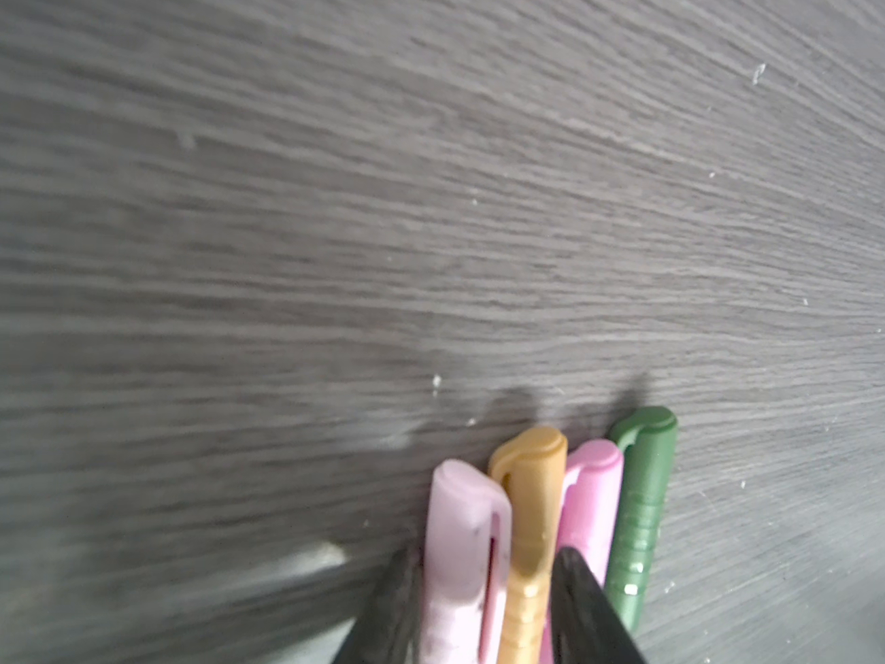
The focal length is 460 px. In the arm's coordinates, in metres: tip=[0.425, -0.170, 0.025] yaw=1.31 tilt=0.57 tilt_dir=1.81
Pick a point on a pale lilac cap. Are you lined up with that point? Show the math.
Pale lilac cap: pixel (460, 528)
Where the gripper would land: (479, 580)
Gap right in the image ≈ -0.005 m
Gap up in the image ≈ 0.013 m
Image right, in the arm's axes = (cos(yaw), sin(yaw)) = (cos(1.31), sin(1.31)) = (0.258, 0.966)
Image up, in the arm's axes = (-sin(yaw), cos(yaw)) = (-0.966, 0.258)
Move = gap right × image right + gap up × image up = -0.005 × (0.258, 0.966) + 0.013 × (-0.966, 0.258) = (-0.014, -0.001) m
New position = tip + move = (0.425, -0.170) + (-0.014, -0.001) = (0.411, -0.171) m
Length of the move = √((-0.014)² + (-0.001)²) = 0.014 m
Lined up (within 0.02 m)? 0.014 < 0.02, so yes
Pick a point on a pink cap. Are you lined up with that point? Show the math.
Pink cap: pixel (591, 514)
Where the gripper would land: (479, 580)
Gap right in the image ≈ 0.030 m
Gap up in the image ≈ 0.004 m
Image right, in the arm's axes = (cos(yaw), sin(yaw)) = (cos(1.31), sin(1.31)) = (0.258, 0.966)
Image up, in the arm's axes = (-sin(yaw), cos(yaw)) = (-0.966, 0.258)
Move = gap right × image right + gap up × image up = 0.030 × (0.258, 0.966) + 0.004 × (-0.966, 0.258) = (0.004, 0.030) m
New position = tip + move = (0.425, -0.170) + (0.004, 0.030) = (0.429, -0.140) m
Length of the move = √(0.004² + 0.030²) = 0.030 m
Lined up (within 0.02 m)? 0.030 ≥ 0.02, so no
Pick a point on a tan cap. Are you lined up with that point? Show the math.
Tan cap: pixel (526, 479)
Where the gripper would land: (479, 580)
Gap right in the image ≈ 0.012 m
Gap up in the image ≈ 0.019 m
Image right, in the arm's axes = (cos(yaw), sin(yaw)) = (cos(1.31), sin(1.31)) = (0.258, 0.966)
Image up, in the arm's axes = (-sin(yaw), cos(yaw)) = (-0.966, 0.258)
Move = gap right × image right + gap up × image up = 0.012 × (0.258, 0.966) + 0.019 × (-0.966, 0.258) = (-0.015, 0.016) m
New position = tip + move = (0.425, -0.170) + (-0.015, 0.016) = (0.410, -0.154) m
Length of the move = √((-0.015)² + 0.016²) = 0.022 m
Lined up (within 0.02 m)? 0.022 ≥ 0.02, so no
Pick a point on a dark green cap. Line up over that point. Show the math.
Dark green cap: pixel (644, 492)
Where the gripper would land: (479, 580)
Gap right in the image ≈ 0.047 m
Gap up in the image ≈ 0.004 m
Image right, in the arm's axes = (cos(yaw), sin(yaw)) = (cos(1.31), sin(1.31)) = (0.258, 0.966)
Image up, in the arm's axes = (-sin(yaw), cos(yaw)) = (-0.966, 0.258)
Move = gap right × image right + gap up × image up = 0.047 × (0.258, 0.966) + 0.004 × (-0.966, 0.258) = (0.008, 0.046) m
New position = tip + move = (0.425, -0.170) + (0.008, 0.046) = (0.433, -0.124) m
Length of the move = √(0.008² + 0.046²) = 0.047 m
Lined up already (within 0.02 m)? 0.047 ≥ 0.02, so no
